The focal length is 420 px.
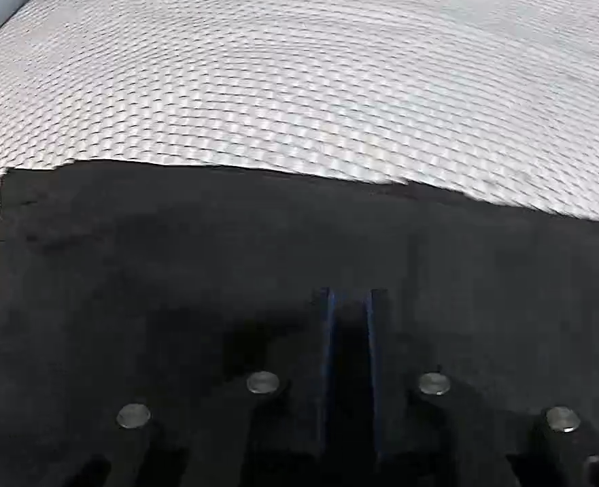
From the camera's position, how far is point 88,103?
238 mm

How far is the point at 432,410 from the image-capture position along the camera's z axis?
2.98 inches

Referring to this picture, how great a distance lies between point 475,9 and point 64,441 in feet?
1.231

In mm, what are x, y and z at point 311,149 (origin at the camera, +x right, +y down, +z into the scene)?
(5, -46, 205)

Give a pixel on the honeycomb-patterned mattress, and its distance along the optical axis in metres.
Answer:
(364,72), 0.236 metres

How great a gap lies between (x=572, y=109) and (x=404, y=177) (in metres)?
0.136

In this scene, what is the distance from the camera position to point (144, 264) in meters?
0.164

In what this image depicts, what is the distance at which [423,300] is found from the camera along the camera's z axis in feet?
0.502

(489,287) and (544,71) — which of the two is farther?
(544,71)

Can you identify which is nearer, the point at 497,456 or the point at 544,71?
the point at 497,456

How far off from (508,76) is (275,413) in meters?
0.252

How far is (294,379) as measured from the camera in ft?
0.292

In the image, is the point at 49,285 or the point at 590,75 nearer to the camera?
the point at 49,285

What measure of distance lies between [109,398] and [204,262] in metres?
0.065

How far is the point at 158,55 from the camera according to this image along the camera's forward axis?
0.855 feet

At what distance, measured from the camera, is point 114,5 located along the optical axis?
311 mm

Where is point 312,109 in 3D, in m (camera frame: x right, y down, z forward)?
(0.006, -0.073, 0.220)

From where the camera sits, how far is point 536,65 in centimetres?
23.8
